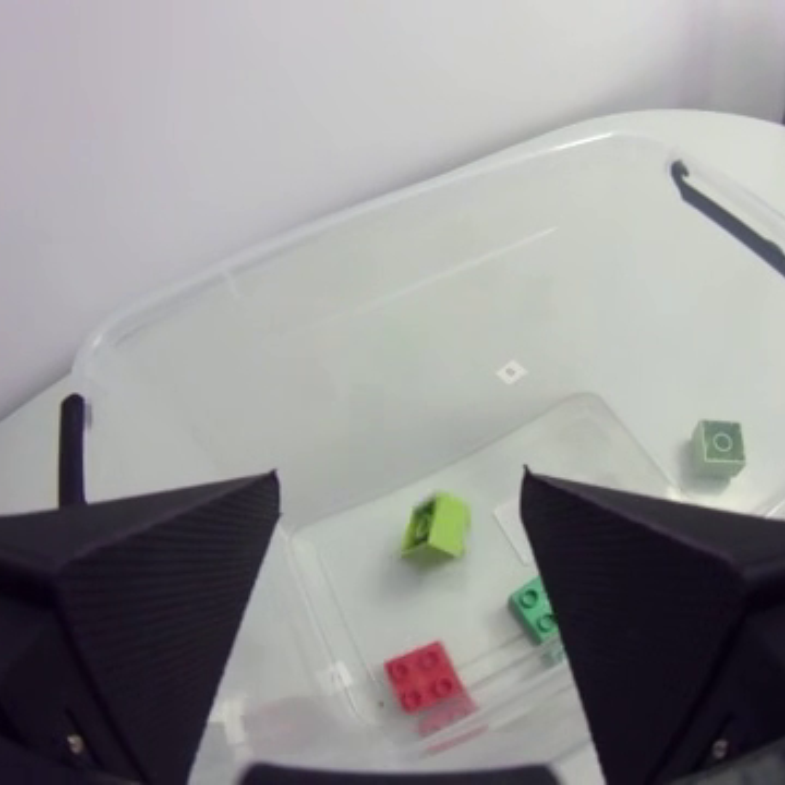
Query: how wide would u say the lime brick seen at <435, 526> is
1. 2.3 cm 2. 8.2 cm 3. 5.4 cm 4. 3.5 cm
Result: 4.
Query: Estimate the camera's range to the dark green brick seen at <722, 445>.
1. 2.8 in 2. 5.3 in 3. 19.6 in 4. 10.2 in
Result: 4.
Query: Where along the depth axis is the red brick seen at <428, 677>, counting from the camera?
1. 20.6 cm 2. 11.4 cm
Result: 1.
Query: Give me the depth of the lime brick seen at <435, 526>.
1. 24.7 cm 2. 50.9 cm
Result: 1.
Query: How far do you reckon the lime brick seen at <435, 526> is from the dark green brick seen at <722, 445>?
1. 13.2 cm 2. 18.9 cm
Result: 2.
